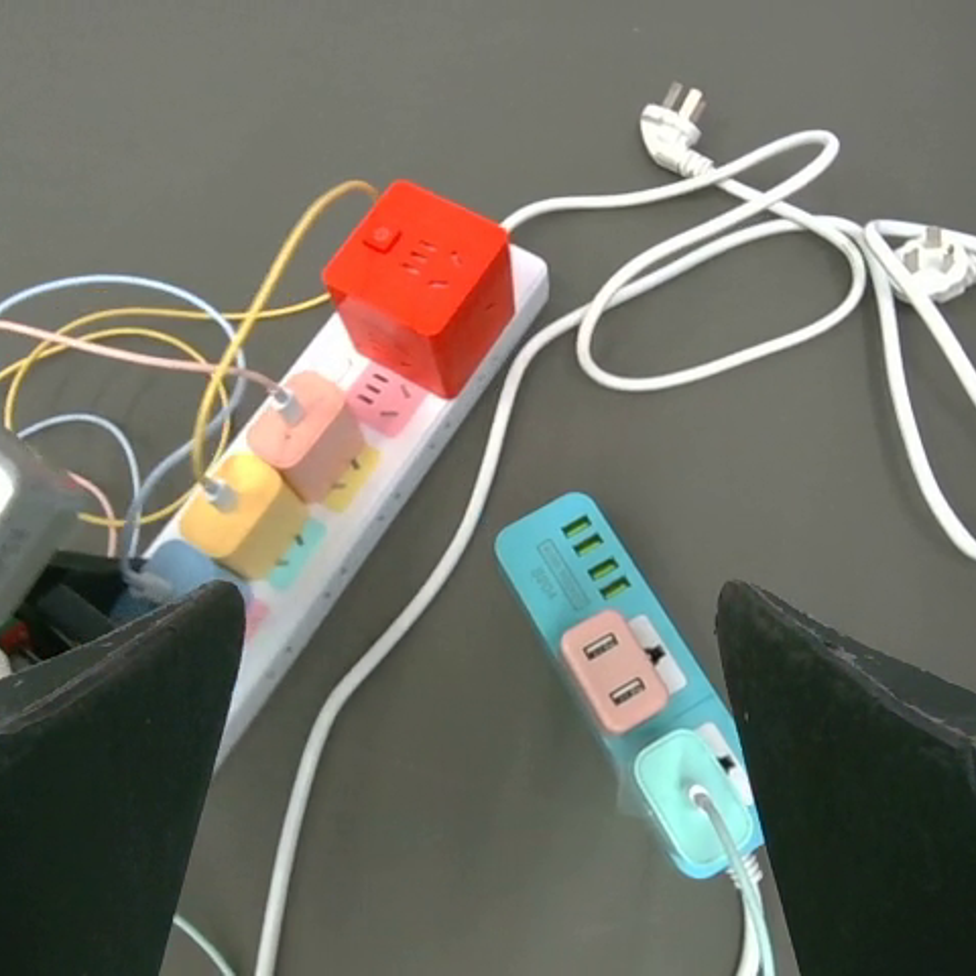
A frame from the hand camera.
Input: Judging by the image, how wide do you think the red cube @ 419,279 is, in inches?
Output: Somewhere near 3.0in.
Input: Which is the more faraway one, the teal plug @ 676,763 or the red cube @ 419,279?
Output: The red cube is deeper.
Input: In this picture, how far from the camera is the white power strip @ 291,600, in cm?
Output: I'd say 34.2cm.
